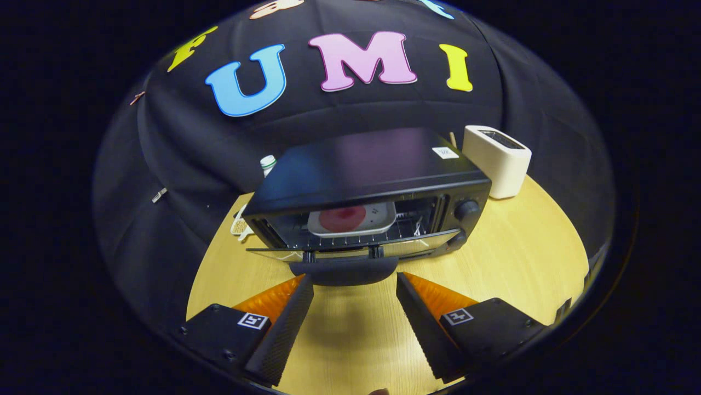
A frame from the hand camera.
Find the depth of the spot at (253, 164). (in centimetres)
63.6 cm from the camera.
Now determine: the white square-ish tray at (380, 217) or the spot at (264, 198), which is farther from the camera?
I think the white square-ish tray at (380, 217).
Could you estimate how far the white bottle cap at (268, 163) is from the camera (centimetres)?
I'd estimate 36.9 cm.
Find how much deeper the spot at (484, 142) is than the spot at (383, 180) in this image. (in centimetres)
12.4 cm farther.
